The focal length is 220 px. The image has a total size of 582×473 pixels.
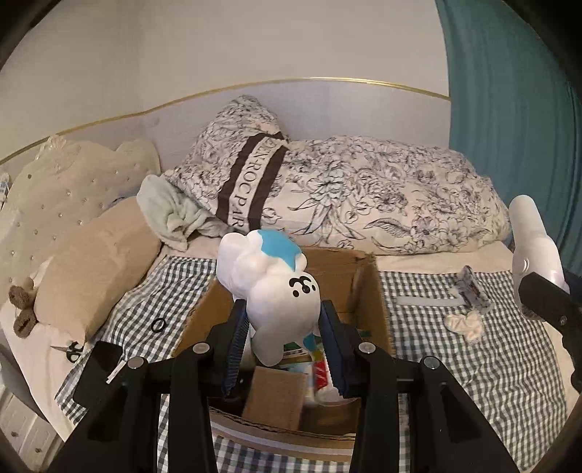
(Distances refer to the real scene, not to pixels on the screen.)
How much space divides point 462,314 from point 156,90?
2010 millimetres

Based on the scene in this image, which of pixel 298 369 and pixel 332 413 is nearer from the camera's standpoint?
pixel 332 413

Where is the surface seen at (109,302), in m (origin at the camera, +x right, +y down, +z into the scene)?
(-0.396, 0.119, 0.391)

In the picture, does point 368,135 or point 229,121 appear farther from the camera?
point 368,135

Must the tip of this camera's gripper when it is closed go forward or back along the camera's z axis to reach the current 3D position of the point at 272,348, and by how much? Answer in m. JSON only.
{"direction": "back", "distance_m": 0.030}

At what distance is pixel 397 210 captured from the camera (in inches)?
21.42

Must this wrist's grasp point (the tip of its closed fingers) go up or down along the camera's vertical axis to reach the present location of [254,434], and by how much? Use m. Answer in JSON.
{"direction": "down", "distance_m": 0.127}

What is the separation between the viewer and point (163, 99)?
117.9 centimetres

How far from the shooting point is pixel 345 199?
1.839ft

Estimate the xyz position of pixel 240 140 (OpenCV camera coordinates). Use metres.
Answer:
(-0.131, -0.340, 0.631)

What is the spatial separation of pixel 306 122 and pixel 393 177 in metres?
0.701

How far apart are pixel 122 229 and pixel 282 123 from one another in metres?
1.012

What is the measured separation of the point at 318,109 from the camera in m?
1.060

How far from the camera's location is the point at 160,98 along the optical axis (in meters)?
1.177

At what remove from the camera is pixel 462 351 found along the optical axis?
0.297 m

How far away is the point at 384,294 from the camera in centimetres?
46.8

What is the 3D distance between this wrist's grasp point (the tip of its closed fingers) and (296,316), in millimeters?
30

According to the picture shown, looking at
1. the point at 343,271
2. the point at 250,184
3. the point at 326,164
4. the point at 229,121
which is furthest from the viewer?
the point at 229,121

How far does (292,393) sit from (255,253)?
231 mm

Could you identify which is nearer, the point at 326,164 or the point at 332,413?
the point at 332,413

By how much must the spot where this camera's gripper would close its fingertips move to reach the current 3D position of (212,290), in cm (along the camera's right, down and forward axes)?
(-9.6, 2.2, 16.5)

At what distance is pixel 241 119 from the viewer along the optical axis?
780 millimetres

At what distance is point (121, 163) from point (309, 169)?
1263mm

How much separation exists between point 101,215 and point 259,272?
809 millimetres

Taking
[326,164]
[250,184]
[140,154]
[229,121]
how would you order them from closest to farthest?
1. [250,184]
2. [326,164]
3. [229,121]
4. [140,154]

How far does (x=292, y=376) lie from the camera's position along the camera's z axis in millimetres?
265

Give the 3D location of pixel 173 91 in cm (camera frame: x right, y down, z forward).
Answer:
(-76.2, -110.5, 113.9)
